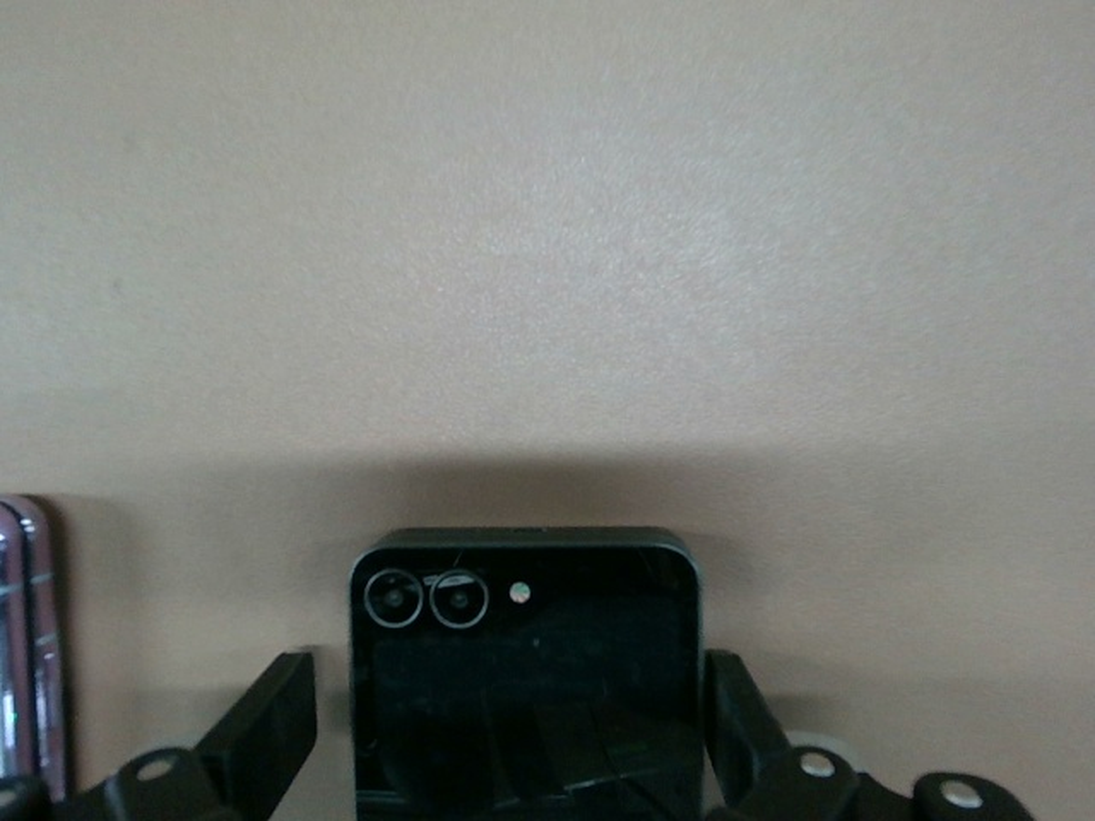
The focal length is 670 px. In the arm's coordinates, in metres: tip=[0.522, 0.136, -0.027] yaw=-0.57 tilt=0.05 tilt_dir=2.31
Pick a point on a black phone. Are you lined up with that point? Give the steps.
Black phone: pixel (527, 676)
Where the gripper would land: (511, 668)
Gap right in the picture ≈ 0.008 m
Gap up in the picture ≈ 0.012 m
Picture right, in the arm's axes = (cos(yaw), sin(yaw)) = (cos(-0.57), sin(-0.57)) = (0.842, -0.540)
Picture up, in the arm's axes = (-sin(yaw), cos(yaw)) = (0.540, 0.842)
Move = gap right × picture right + gap up × picture up = 0.008 × (0.842, -0.540) + 0.012 × (0.540, 0.842) = (0.013, 0.006) m
Goal = tip + move = (0.522, 0.136) + (0.013, 0.006) = (0.535, 0.142) m
Length of the move = √(0.013² + 0.006²) = 0.014 m
Lined up (within 0.02 m)? 0.014 < 0.02, so yes
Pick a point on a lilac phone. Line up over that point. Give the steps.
Lilac phone: pixel (26, 642)
Where the gripper would land: (511, 668)
Gap right in the picture ≈ -0.100 m
Gap up in the picture ≈ 0.019 m
Picture right, in the arm's axes = (cos(yaw), sin(yaw)) = (cos(-0.57), sin(-0.57)) = (0.842, -0.540)
Picture up, in the arm's axes = (-sin(yaw), cos(yaw)) = (0.540, 0.842)
Move = gap right × picture right + gap up × picture up = -0.100 × (0.842, -0.540) + 0.019 × (0.540, 0.842) = (-0.074, 0.070) m
Goal = tip + move = (0.522, 0.136) + (-0.074, 0.070) = (0.448, 0.206) m
Length of the move = √((-0.074)² + 0.070²) = 0.102 m
Already lined up (within 0.02 m)? 0.102 ≥ 0.02, so no
